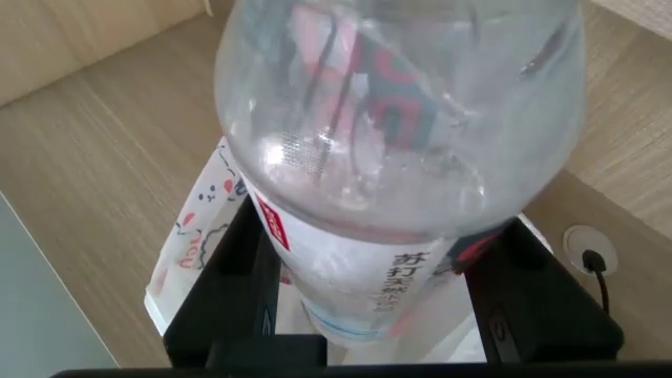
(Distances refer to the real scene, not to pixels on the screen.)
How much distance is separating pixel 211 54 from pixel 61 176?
250 mm

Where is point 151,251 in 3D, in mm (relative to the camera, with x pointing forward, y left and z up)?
(337, 182, -62)

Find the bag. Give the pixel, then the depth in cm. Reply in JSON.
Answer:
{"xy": [194, 242], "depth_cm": 25.2}

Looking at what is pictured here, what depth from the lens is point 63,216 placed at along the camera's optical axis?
34.6 centimetres

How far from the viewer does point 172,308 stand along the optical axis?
8.55 inches

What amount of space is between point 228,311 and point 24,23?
1.545ft

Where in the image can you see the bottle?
[399,158]

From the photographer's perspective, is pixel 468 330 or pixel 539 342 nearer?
pixel 539 342

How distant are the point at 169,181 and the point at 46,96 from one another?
0.207 m

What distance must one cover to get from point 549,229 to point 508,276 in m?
0.392

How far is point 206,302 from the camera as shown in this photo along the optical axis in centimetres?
7.3

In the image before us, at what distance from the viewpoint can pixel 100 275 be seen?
0.321 meters

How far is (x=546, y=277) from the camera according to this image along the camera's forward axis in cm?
7.6

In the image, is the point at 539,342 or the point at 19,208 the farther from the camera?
the point at 19,208

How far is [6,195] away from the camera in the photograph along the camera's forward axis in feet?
1.156

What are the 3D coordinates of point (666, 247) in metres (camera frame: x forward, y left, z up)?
(0.397, -0.386, -0.069)

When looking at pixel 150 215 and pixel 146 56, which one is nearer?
pixel 150 215

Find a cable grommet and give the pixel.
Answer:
[588,252]

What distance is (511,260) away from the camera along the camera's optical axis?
3.25 inches

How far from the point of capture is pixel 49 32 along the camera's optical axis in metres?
0.382
